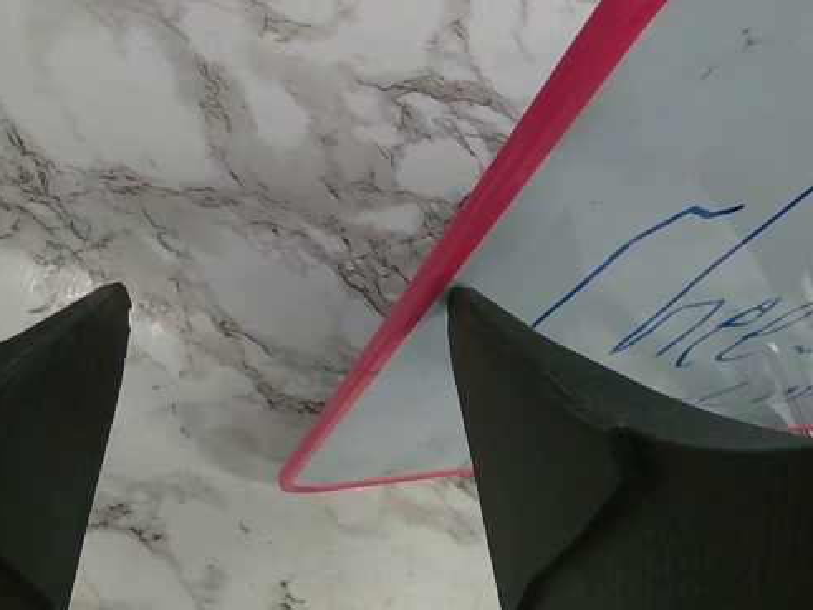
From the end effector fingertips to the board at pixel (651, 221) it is 81 mm.
